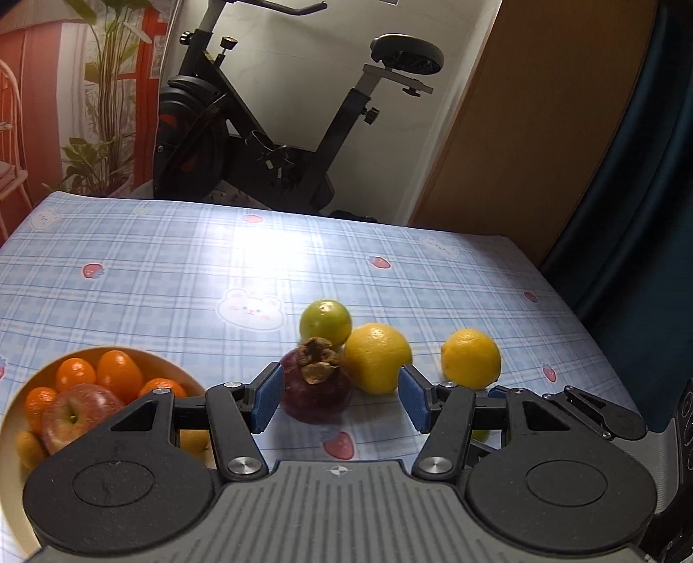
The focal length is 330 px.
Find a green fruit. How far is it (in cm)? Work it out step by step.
Pixel: (325, 319)
Edges: (301, 317), (352, 326)
Size in pixels = √((352 - 301)² + (326 - 317)²) = 52 px
Real size ≈ 4.4 cm
Depth = focal length · real size / size in pixels = 330 · 4.4 / 52 = 27.9 cm
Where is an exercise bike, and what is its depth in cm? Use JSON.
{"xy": [198, 153], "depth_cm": 98.3}
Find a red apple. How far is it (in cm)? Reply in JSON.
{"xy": [85, 405], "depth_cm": 13.4}
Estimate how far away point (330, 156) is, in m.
0.922
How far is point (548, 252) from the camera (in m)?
0.622
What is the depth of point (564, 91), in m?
0.410
